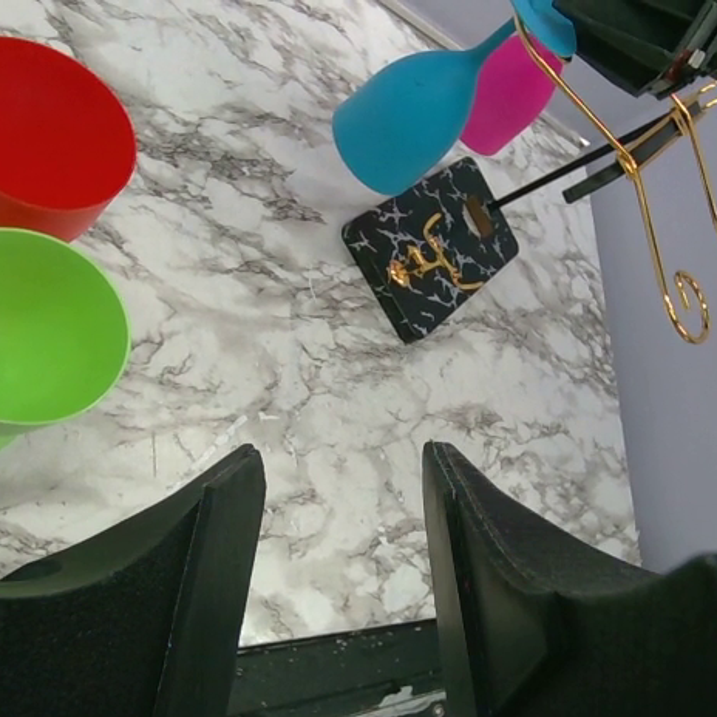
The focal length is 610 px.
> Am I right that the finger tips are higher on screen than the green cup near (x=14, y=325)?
No.
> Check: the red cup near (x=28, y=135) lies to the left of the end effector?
Yes.
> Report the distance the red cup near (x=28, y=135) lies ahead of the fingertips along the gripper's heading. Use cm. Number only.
20.2
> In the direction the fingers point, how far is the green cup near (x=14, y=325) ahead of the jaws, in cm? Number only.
13.4
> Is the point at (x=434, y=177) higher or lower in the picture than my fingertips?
Higher.
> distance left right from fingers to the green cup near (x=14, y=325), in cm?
left by 17.1
